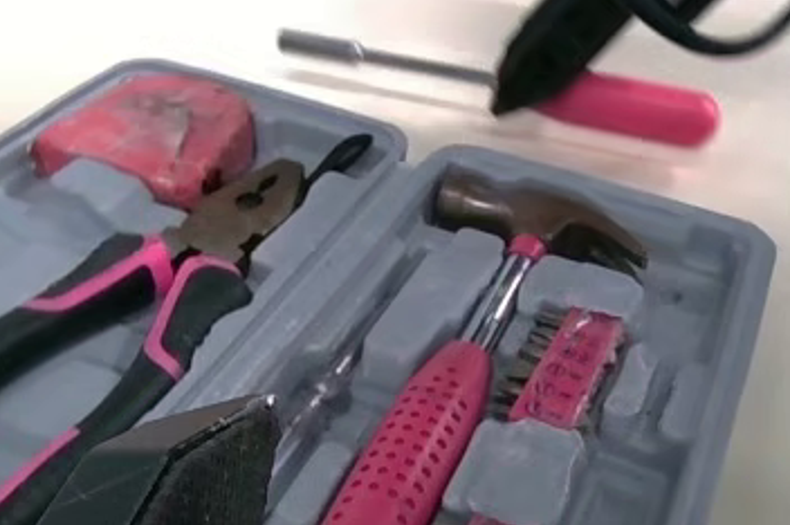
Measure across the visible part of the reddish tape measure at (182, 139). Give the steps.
Physical size ~ 6.2 cm
Opposite edges: (71, 114), (252, 156)
Size in the image = sqrt((252 - 71)**2 + (156 - 114)**2) = 186 px
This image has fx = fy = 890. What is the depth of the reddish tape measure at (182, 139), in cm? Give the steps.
Depth = focal length * physical size / size in the image = 890 * 6.2 / 186 = 29.7 cm
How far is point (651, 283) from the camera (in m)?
0.28
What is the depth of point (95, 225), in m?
0.27
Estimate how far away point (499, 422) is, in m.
0.23
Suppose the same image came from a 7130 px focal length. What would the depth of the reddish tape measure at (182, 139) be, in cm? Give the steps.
Depth = focal length * physical size / size in the image = 7130 * 6.2 / 186 = 237.7 cm
